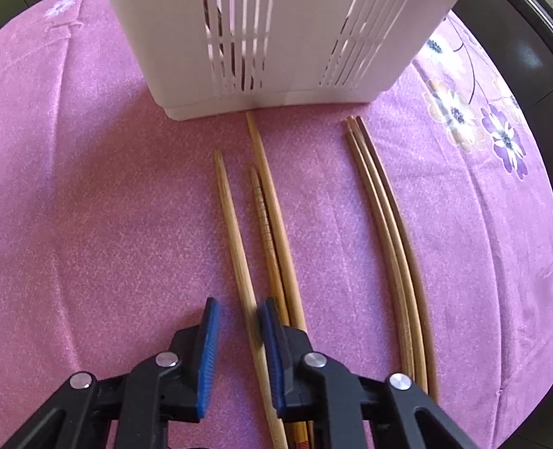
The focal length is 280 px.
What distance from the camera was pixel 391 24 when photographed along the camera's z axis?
89 millimetres

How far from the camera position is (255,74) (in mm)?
115

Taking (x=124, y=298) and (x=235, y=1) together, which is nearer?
(x=235, y=1)

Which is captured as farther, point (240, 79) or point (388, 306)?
point (388, 306)

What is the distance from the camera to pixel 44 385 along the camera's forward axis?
0.099 meters

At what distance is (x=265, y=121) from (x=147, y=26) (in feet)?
0.284

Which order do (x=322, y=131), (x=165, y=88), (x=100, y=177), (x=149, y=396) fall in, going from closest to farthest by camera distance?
(x=149, y=396) < (x=165, y=88) < (x=100, y=177) < (x=322, y=131)

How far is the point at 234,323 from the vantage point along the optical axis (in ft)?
0.408

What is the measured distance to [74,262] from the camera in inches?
4.64

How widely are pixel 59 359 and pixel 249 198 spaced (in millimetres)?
139

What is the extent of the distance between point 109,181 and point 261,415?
147 millimetres

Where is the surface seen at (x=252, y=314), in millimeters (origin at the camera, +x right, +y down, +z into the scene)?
(-11, 41, 124)

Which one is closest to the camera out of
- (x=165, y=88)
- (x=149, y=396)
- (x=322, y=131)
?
(x=149, y=396)

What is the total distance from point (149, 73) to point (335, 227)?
0.373 feet

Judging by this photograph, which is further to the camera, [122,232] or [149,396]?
[122,232]

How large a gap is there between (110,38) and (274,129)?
0.153 meters

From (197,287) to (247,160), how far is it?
68mm

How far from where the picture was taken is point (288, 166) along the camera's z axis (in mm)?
144

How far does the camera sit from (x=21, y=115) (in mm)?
129

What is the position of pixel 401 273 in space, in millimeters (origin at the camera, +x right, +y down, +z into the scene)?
(69, 25, 139)

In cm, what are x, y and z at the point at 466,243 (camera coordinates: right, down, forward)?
(12.6, 1.1, 15.2)

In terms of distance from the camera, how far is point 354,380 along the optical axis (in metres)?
0.068

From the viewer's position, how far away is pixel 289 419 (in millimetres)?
64
